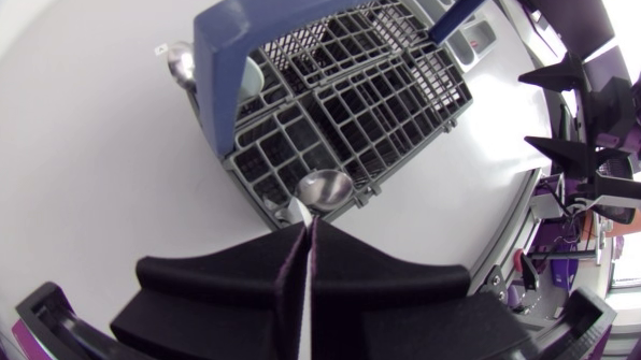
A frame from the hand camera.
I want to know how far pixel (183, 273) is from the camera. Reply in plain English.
The camera depth at pixel (183, 273) is 40 mm.
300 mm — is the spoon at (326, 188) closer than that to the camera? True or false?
True
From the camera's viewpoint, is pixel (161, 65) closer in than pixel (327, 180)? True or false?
False
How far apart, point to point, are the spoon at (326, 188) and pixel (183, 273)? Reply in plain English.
The segment joining the spoon at (326, 188) and pixel (183, 273) has a length of 94 mm.
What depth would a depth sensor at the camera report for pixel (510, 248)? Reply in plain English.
From the viewpoint of this photo, pixel (510, 248) is 301 mm away.
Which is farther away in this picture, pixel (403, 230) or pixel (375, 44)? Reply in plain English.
Of pixel (403, 230) and pixel (375, 44), the camera is farther from pixel (403, 230).
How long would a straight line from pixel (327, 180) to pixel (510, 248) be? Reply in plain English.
In the real scene, pixel (327, 180) and pixel (510, 248) are separated by 373 mm, point to point.
